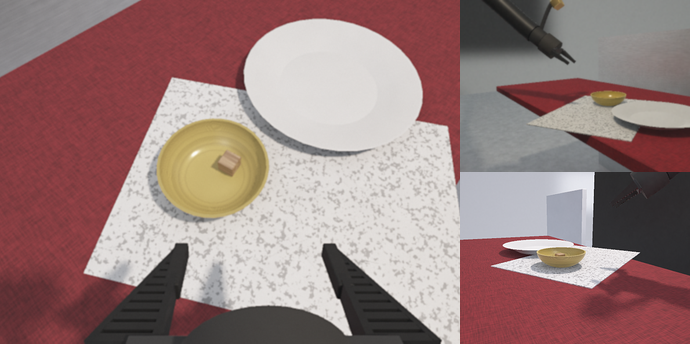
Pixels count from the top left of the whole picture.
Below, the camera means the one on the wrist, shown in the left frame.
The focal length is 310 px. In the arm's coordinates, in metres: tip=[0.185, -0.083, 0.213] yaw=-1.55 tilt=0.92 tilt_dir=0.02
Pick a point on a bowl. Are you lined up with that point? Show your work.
Bowl: at (201, 172)
Going straight down, the gripper lands at: (247, 282)
Error right in the picture ≈ -0.052 m
Error up in the picture ≈ 0.116 m
Picture right, in the arm's axes = (cos(yaw), sin(yaw)) = (cos(-1.55), sin(-1.55)) = (0.021, -1.000)
Picture up, in the arm's axes = (-sin(yaw), cos(yaw)) = (1.000, 0.021)
Move = error right × picture right + error up × picture up = -0.052 × (0.021, -1.000) + 0.116 × (1.000, 0.021) = (0.115, 0.054) m
Target = tip + move = (0.185, -0.083) + (0.115, 0.054) = (0.300, -0.029) m
Distance to move = √(0.115² + 0.054²) = 0.127 m
Lined up (within 0.02 m)? 0.127 ≥ 0.02, so no
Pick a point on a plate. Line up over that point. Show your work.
Plate: at (333, 84)
Going straight down, the gripper lands at: (247, 282)
Error right in the picture ≈ 0.119 m
Error up in the picture ≈ 0.249 m
Picture right, in the arm's axes = (cos(yaw), sin(yaw)) = (cos(-1.55), sin(-1.55)) = (0.021, -1.000)
Picture up, in the arm's axes = (-sin(yaw), cos(yaw)) = (1.000, 0.021)
Move = error right × picture right + error up × picture up = 0.119 × (0.021, -1.000) + 0.249 × (1.000, 0.021) = (0.251, -0.114) m
Target = tip + move = (0.185, -0.083) + (0.251, -0.114) = (0.436, -0.197) m
Distance to move = √(0.251² + (-0.114)²) = 0.276 m
Lined up to begin with (within 0.02 m)? 0.276 ≥ 0.02, so no
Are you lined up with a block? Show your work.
Block: at (229, 163)
Going straight down, the gripper lands at: (247, 282)
Error right in the picture ≈ -0.020 m
Error up in the picture ≈ 0.117 m
Picture right, in the arm's axes = (cos(yaw), sin(yaw)) = (cos(-1.55), sin(-1.55)) = (0.021, -1.000)
Picture up, in the arm's axes = (-sin(yaw), cos(yaw)) = (1.000, 0.021)
Move = error right × picture right + error up × picture up = -0.020 × (0.021, -1.000) + 0.117 × (1.000, 0.021) = (0.117, 0.022) m
Target = tip + move = (0.185, -0.083) + (0.117, 0.022) = (0.302, -0.061) m
Distance to move = √(0.117² + 0.022²) = 0.119 m
Lined up (within 0.02 m)? 0.119 ≥ 0.02, so no
